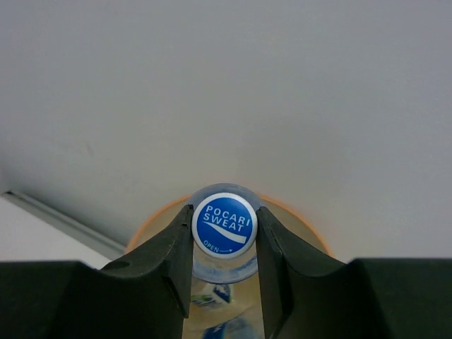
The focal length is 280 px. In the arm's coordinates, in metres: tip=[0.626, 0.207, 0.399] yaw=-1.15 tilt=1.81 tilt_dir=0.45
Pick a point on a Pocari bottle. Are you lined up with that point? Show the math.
Pocari bottle: at (224, 219)
Where the gripper would land if lowered straight down: (225, 213)
Offset right in the image ~ -0.001 m
Offset up in the image ~ -0.017 m
Image right, in the arm's axes = (cos(yaw), sin(yaw)) = (cos(-1.15), sin(-1.15)) = (0.408, -0.913)
Image up, in the arm's axes = (-sin(yaw), cos(yaw)) = (0.913, 0.408)
Move = offset right * image right + offset up * image up = -0.001 * (0.408, -0.913) + (-0.017) * (0.913, 0.408) = (-0.016, -0.006) m
Goal = tip + move = (0.626, 0.207) + (-0.016, -0.006) = (0.610, 0.201) m
Length of the move = sqrt((-0.016)**2 + (-0.006)**2) = 0.017 m
Lined up (within 0.02 m)? 0.017 < 0.02, so yes
